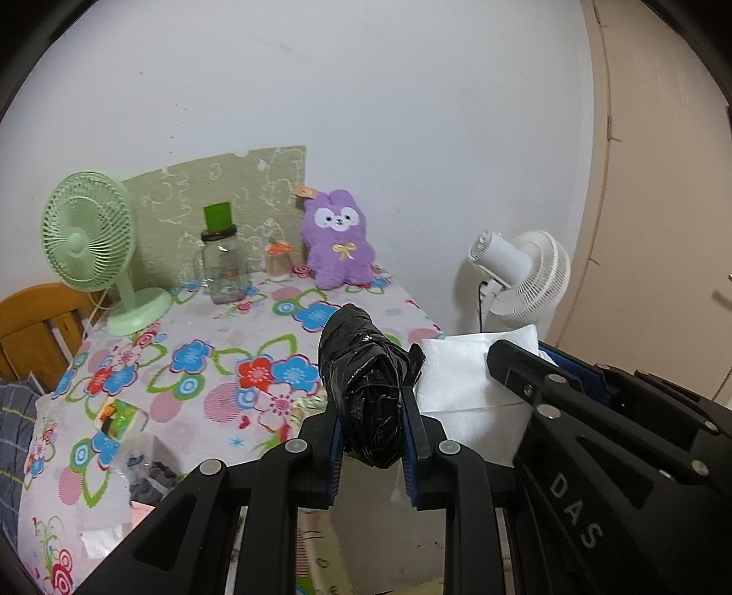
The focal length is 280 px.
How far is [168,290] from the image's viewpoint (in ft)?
1.778

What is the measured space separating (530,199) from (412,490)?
98.8 cm

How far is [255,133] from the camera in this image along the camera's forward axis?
1.518ft

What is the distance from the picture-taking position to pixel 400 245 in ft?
2.361

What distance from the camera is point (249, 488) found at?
64mm

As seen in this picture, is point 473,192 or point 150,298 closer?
point 150,298

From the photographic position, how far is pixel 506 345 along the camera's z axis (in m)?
0.112

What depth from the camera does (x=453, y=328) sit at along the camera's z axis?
3.133 ft

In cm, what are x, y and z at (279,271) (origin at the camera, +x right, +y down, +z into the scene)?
(-18.8, -10.3, 56.9)

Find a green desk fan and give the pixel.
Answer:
(92, 238)

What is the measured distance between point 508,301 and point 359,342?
664mm

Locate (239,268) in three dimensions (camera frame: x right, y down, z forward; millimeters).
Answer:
(-243, -96, 484)

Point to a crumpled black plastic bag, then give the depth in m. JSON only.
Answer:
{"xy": [366, 380], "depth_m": 0.109}

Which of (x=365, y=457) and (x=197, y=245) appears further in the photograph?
(x=197, y=245)

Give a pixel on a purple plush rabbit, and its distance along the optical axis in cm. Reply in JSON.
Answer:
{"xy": [340, 247], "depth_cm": 52.9}

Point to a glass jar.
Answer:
[223, 266]

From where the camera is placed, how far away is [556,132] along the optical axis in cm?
64.8

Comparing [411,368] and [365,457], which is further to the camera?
[411,368]

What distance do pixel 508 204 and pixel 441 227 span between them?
266mm

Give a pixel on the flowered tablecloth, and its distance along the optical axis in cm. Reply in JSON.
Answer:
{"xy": [220, 362], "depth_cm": 35.9}

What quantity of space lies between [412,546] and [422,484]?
0.556 ft

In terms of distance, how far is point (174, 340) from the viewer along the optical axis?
0.393 meters
